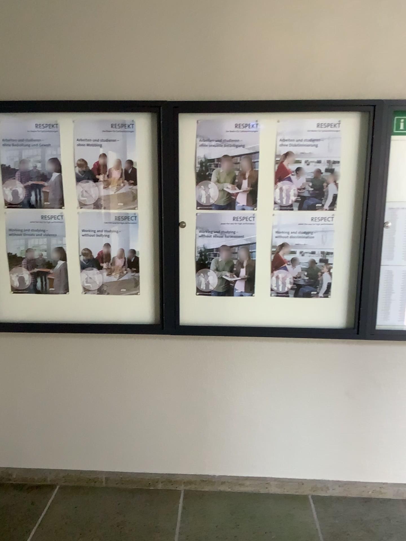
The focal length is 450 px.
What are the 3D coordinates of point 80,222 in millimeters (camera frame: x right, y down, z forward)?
(-604, -212, 2227)

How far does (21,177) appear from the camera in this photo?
7.22ft

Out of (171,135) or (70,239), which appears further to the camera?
(70,239)

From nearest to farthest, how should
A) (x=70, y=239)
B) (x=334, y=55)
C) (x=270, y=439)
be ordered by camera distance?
1. (x=334, y=55)
2. (x=70, y=239)
3. (x=270, y=439)

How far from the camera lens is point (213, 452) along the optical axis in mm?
2422

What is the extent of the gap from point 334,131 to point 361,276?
701 mm

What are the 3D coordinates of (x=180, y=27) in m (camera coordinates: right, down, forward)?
(-0.10, -1.08, 2.05)

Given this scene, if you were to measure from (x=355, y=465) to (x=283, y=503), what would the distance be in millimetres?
440

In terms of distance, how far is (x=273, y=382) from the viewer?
2.34 metres

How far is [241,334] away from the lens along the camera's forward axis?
7.54 ft

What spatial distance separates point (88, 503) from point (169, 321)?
102cm

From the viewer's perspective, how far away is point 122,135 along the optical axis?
215 cm

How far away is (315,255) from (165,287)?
76 cm

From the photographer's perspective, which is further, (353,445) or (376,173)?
(353,445)

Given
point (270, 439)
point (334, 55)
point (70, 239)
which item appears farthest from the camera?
point (270, 439)

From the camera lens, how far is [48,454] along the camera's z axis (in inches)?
97.2

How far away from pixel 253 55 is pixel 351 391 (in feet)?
5.64

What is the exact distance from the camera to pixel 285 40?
6.67 ft

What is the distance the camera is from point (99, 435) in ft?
7.99

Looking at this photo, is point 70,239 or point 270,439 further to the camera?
point 270,439

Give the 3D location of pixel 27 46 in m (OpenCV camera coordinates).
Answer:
(-0.82, -1.02, 2.10)

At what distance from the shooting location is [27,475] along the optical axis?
8.07 ft

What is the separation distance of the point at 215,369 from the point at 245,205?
2.84 feet
